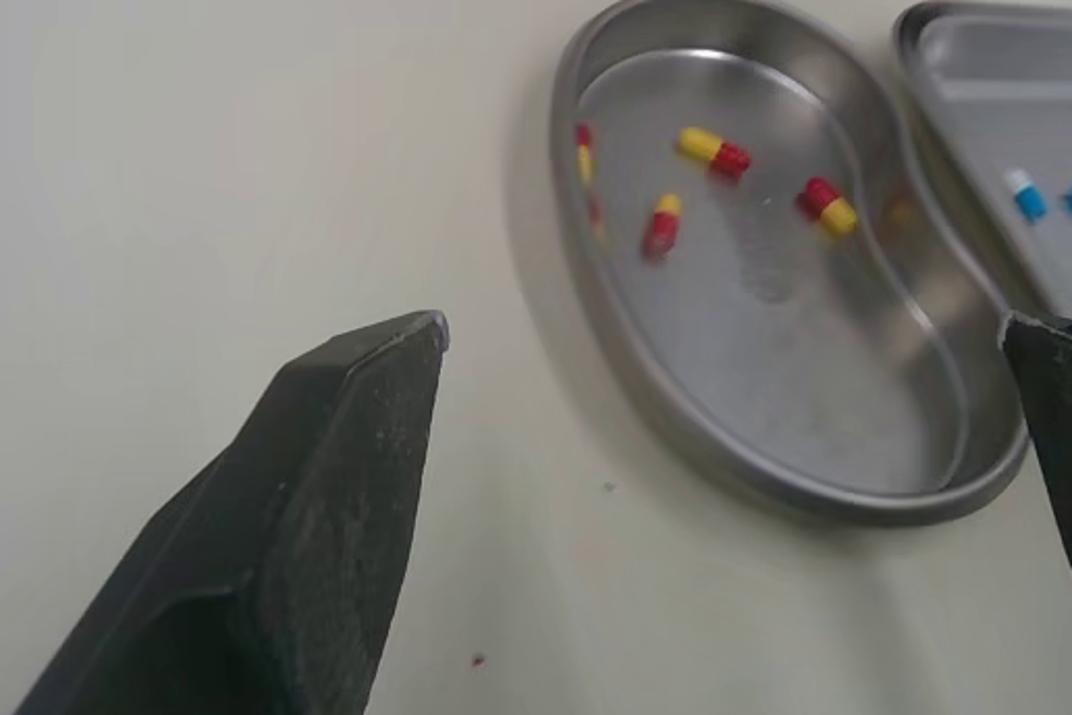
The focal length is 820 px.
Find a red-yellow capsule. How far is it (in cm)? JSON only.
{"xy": [661, 233], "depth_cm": 22.3}
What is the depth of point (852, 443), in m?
0.206
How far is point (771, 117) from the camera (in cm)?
27.1
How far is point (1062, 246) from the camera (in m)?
0.281
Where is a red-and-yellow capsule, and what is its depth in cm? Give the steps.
Position in the image: (726, 156)
Opposite edges: (679, 135), (746, 168)
Size in pixels = sqrt((746 - 679)^2 + (168 - 135)^2) = 75 px
Real size: about 2.2 cm
Distance from the camera = focal length * real size / size in pixels = 820 * 2.2 / 75 = 24.1 cm
